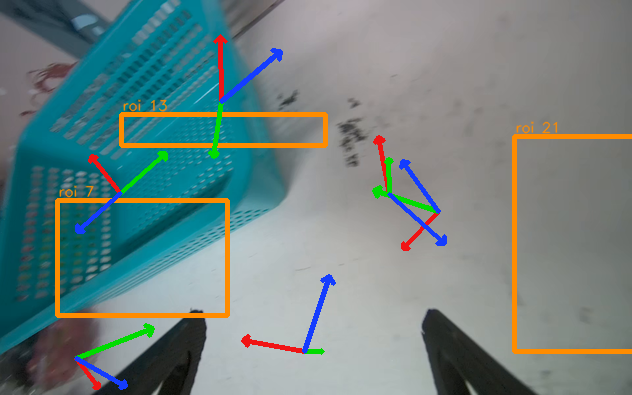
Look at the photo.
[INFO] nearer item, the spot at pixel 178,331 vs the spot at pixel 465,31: The spot at pixel 178,331.
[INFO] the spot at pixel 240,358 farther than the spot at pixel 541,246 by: 73 millimetres.
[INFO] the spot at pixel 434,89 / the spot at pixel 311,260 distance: 179 millimetres.
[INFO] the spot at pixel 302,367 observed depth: 192 millimetres.
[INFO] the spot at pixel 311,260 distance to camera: 207 millimetres.
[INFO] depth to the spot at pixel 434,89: 191 millimetres.
